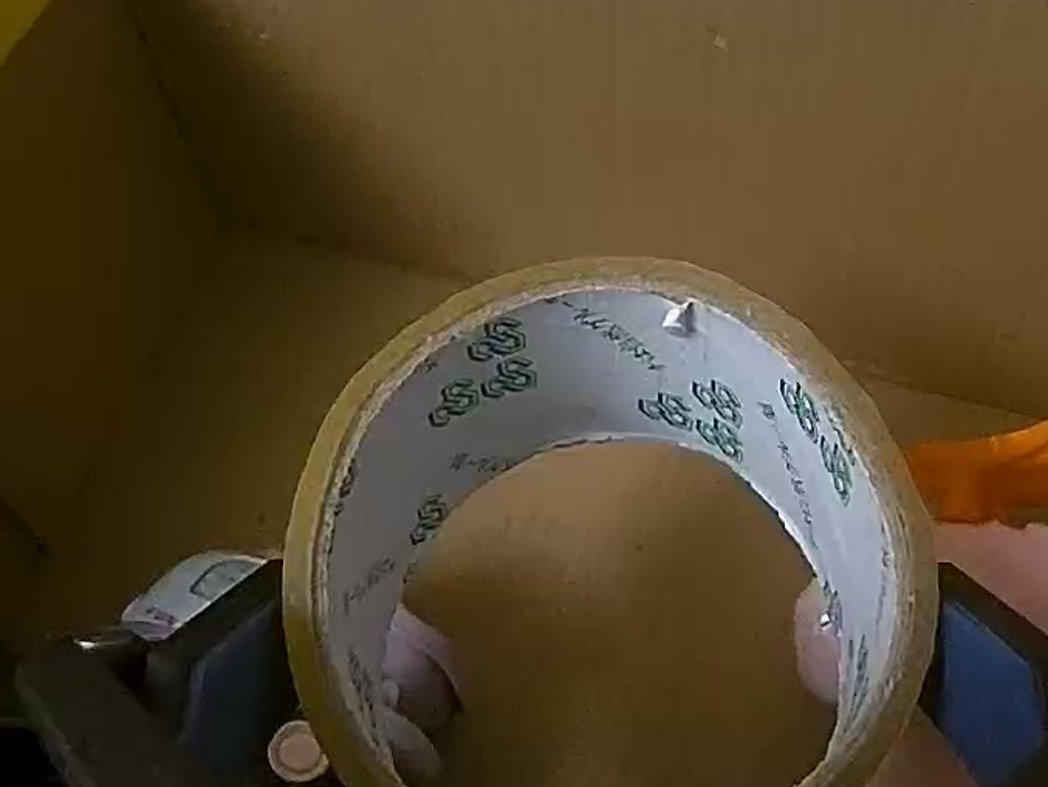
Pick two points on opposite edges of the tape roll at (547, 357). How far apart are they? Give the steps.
True size: about 6.9 cm
Opposite edges: (284, 578), (934, 578)
Size in the image = 934 - 284 = 650 px
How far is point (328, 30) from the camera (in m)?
0.212
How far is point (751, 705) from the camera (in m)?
0.214
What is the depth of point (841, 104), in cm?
18.9
